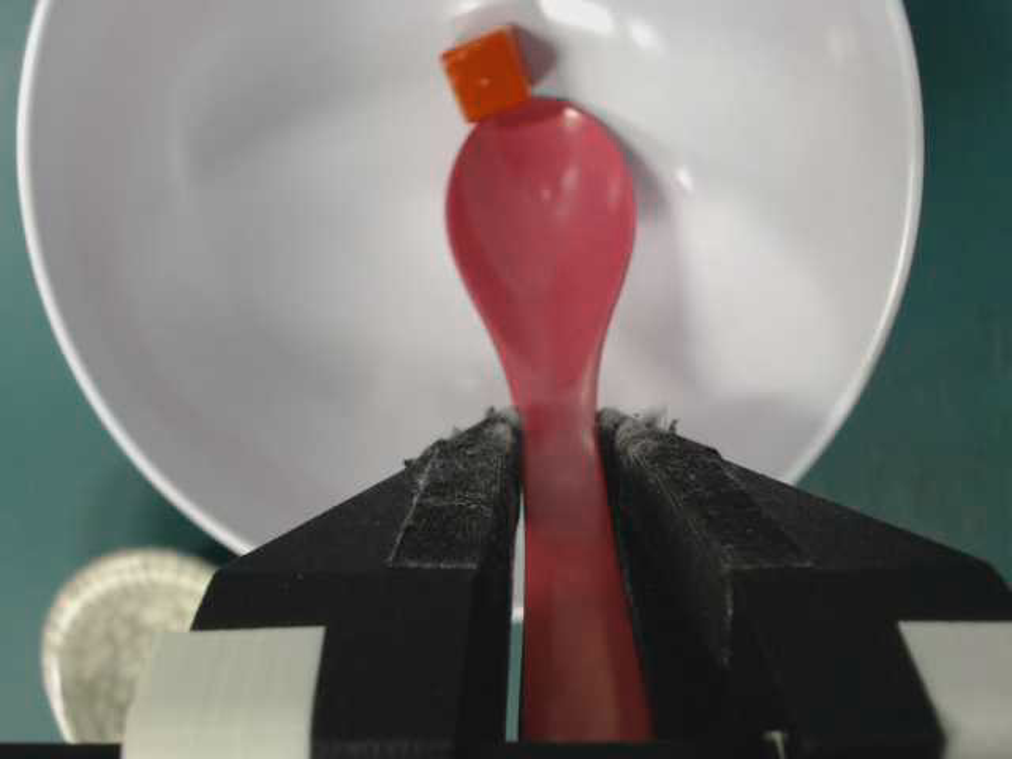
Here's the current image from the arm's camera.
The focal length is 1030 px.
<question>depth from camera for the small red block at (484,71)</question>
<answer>19.8cm</answer>
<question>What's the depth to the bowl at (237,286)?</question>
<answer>21.5cm</answer>
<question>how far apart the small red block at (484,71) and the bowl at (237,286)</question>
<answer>6.8cm</answer>
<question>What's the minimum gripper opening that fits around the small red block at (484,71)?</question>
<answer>1.5cm</answer>
